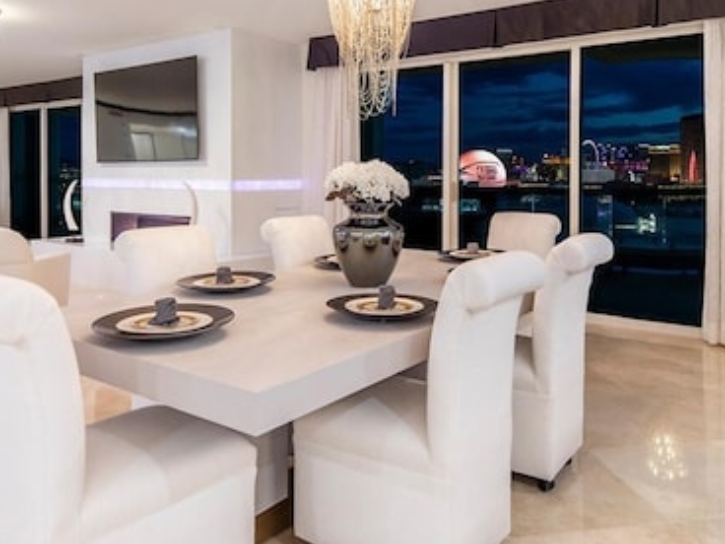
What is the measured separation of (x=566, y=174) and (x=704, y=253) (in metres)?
1.17

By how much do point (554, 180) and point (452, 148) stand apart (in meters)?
0.92

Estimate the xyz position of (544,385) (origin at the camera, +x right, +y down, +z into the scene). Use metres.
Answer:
(0.65, 0.40, 2.31)

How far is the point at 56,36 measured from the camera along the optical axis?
5.96m

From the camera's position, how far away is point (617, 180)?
4973mm

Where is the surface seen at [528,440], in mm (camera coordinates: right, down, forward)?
(606, 604, 2388)

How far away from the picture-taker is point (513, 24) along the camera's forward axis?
188 inches

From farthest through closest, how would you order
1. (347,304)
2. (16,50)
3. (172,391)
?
(16,50), (347,304), (172,391)

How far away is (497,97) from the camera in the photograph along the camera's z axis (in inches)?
213

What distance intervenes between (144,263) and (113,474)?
4.46 ft

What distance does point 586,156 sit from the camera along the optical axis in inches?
196

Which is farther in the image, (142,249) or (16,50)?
(16,50)

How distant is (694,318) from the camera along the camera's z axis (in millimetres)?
4608

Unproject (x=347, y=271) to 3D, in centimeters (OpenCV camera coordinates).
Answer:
(-5, -1, 251)

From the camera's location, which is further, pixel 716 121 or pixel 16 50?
pixel 16 50

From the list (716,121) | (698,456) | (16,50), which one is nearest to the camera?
(698,456)

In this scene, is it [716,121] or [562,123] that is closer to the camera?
[716,121]

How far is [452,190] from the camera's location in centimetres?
556

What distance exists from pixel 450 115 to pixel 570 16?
131 centimetres

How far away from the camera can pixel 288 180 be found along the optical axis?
6238mm

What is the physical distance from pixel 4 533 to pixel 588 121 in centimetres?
459

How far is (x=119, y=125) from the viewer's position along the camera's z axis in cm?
657

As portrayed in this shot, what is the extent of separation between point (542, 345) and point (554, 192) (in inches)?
125
